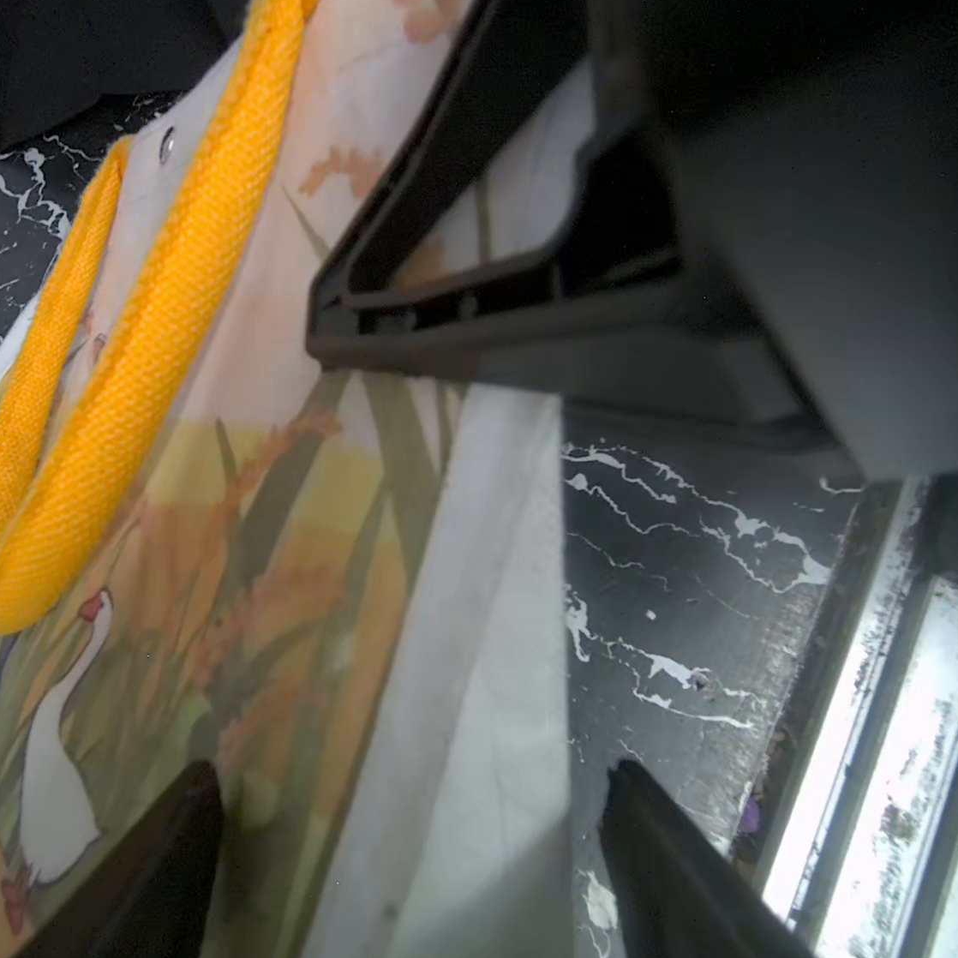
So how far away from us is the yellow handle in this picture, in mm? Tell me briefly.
138 mm, roughly.
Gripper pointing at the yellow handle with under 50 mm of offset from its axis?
no
